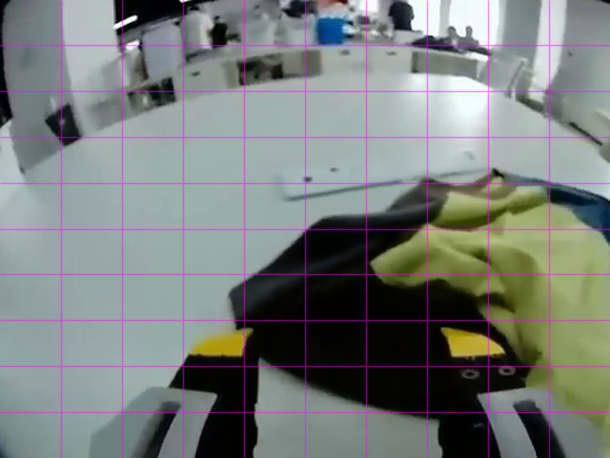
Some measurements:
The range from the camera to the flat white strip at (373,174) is 0.291 m.
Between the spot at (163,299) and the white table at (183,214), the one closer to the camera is the spot at (163,299).
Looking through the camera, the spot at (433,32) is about 3.914 m away.
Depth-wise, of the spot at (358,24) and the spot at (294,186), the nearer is the spot at (294,186).
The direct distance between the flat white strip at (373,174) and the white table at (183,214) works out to 0.216 m.
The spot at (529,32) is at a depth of 1.961 m.
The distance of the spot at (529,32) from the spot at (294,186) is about 4.499 m.
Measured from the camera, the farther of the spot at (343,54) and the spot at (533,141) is the spot at (343,54).
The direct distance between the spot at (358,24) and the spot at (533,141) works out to 5.361 m.
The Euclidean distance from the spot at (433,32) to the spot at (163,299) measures 6.145 m.
